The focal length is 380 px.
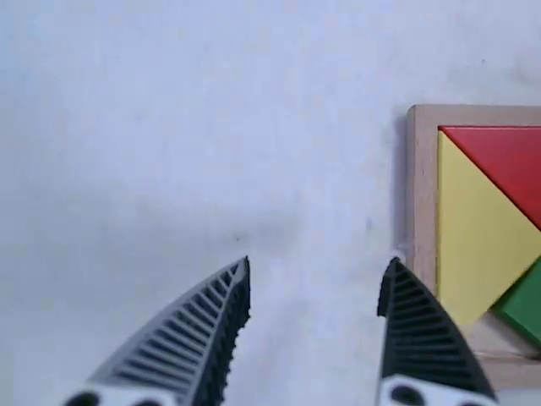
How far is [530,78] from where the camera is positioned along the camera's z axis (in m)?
0.163

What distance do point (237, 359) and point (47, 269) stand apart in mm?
86

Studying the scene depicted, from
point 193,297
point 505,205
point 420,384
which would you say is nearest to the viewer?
point 420,384

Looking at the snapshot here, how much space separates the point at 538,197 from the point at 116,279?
0.173 meters

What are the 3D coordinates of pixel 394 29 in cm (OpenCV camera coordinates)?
(5.6, -7.1, 16.3)

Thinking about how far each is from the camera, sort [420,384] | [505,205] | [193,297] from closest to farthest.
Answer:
[420,384]
[193,297]
[505,205]

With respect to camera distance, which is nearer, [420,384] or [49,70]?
[420,384]

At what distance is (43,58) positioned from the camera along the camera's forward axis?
0.159m

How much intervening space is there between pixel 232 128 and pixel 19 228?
0.096 metres

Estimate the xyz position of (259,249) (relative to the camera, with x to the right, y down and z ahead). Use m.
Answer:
(-0.001, 0.021, 0.158)

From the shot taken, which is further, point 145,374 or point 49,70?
point 49,70

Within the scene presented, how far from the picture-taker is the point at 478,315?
15.2 cm

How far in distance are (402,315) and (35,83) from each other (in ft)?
0.532

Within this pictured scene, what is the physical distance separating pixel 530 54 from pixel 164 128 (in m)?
0.158

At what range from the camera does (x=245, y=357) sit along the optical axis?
157 mm

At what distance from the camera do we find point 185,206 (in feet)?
0.518

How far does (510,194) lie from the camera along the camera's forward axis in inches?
6.02

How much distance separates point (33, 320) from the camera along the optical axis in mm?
157

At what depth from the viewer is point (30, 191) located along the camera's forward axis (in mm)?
158

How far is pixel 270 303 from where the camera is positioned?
157 millimetres

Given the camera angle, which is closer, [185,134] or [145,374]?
[145,374]

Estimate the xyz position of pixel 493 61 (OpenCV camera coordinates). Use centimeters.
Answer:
(9.8, -5.8, 16.3)

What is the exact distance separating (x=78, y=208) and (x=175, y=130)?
0.166ft
